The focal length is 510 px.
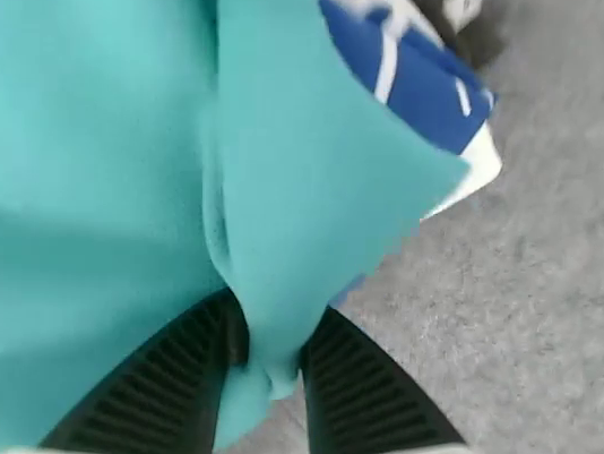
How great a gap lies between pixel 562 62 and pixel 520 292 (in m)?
0.098

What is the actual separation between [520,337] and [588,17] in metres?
0.138

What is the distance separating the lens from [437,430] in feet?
0.276

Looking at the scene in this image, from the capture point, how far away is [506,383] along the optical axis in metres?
0.248

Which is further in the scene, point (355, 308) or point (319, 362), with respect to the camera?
point (355, 308)

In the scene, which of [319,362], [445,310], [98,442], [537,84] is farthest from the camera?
[445,310]

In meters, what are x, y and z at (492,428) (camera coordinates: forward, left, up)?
(0.258, -0.096, -0.101)

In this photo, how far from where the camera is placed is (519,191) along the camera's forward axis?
0.211m

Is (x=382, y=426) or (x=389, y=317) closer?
(x=382, y=426)

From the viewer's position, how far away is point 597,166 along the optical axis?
20.7 cm

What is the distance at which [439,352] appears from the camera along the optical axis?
0.792ft

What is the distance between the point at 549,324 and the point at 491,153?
116 mm

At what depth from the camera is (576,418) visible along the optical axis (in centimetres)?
25.5

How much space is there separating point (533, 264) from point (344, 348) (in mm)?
147

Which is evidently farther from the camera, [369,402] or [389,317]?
[389,317]

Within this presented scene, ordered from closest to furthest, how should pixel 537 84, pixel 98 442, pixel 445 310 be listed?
pixel 98 442, pixel 537 84, pixel 445 310

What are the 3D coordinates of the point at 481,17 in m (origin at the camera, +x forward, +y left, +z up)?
(0.186, -0.066, 0.077)

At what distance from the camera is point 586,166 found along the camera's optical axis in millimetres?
207

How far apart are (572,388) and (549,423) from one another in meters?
0.023

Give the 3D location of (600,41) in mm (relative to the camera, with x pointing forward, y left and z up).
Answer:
(189, -111, 69)

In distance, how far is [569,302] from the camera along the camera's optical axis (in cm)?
23.0

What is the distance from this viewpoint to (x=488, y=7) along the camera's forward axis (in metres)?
0.185

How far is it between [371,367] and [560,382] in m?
0.188
